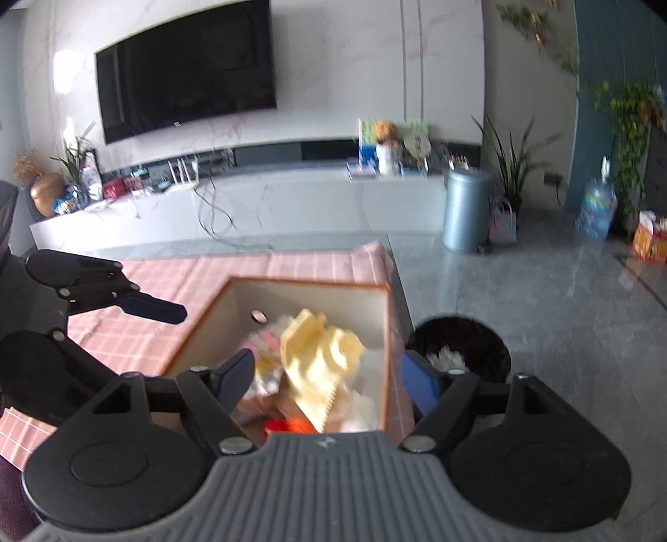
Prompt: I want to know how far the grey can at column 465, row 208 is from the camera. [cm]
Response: Somewhere near 134.4 centimeters.

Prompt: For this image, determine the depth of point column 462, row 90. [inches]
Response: It's 55.3 inches away.

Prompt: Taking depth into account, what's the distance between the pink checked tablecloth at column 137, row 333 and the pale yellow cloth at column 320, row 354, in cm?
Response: Approximately 36.2 centimeters.

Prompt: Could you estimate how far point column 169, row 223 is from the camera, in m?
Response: Somewhere near 1.657 meters.

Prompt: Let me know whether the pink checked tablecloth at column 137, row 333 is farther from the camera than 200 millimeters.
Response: Yep.

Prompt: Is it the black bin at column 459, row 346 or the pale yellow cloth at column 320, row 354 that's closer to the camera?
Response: Looks like the pale yellow cloth.

